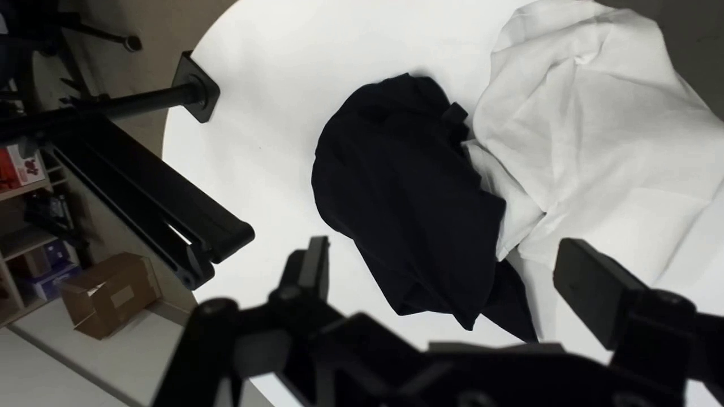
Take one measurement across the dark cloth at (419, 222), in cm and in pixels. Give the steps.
Physical span ≈ 31.2 cm
Opposite edges: (360, 88), (466, 329)
Apparent span = √((466 - 360)² + (329 - 88)²) = 263 px
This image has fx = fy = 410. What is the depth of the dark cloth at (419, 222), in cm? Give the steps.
Depth = focal length × physical span / apparent span = 410 × 31.2 / 263 = 48.6 cm
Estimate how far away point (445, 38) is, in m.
0.456
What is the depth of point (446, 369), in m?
0.080
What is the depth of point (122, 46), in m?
2.003
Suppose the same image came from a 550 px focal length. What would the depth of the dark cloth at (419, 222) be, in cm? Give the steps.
Depth = focal length × physical span / apparent span = 550 × 31.2 / 263 = 65.2 cm
